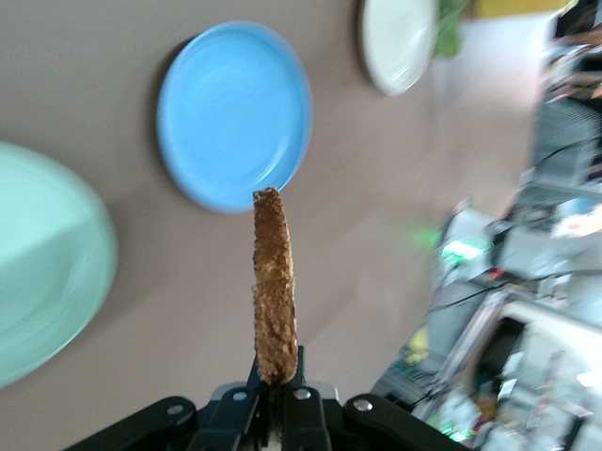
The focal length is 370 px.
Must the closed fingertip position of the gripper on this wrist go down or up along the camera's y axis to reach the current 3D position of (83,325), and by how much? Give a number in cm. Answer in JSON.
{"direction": "down", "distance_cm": 2.9}

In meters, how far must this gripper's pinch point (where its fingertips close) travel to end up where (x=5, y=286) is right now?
0.276

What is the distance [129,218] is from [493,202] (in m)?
1.276

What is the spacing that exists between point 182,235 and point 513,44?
3.590 ft

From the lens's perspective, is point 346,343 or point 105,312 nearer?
point 105,312

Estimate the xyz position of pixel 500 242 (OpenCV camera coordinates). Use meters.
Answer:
(0.511, 0.035, 0.940)

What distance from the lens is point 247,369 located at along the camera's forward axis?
1.857 feet

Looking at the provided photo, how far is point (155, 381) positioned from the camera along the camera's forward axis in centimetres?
44.6

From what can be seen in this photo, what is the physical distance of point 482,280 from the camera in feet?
3.383

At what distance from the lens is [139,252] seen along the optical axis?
387 mm

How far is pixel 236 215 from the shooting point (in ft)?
1.536

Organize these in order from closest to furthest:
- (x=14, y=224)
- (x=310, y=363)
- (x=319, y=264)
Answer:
(x=14, y=224), (x=319, y=264), (x=310, y=363)

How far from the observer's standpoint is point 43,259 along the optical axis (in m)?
0.316

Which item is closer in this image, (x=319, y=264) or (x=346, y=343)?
(x=319, y=264)

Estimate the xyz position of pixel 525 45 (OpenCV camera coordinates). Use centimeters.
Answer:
(67.7, -56.3, 110.5)

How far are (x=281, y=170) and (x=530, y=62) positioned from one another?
1.140 meters

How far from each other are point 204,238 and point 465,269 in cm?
82.2

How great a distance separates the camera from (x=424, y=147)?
0.796 meters

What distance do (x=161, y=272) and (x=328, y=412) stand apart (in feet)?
1.124

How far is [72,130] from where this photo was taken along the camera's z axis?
313 millimetres

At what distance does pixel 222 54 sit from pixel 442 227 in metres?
0.793

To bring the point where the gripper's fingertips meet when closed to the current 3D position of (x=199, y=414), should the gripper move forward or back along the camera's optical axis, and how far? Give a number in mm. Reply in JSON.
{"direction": "back", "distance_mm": 49}

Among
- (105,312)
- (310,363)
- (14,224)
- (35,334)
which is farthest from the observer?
(310,363)

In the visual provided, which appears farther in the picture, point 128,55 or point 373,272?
point 373,272

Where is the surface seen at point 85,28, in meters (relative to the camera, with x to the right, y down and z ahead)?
(-0.182, -0.167, 0.300)

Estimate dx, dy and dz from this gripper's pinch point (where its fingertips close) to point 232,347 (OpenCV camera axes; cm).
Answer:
(-9.3, 10.9, 36.4)

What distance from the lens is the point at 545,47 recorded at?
4.118 ft
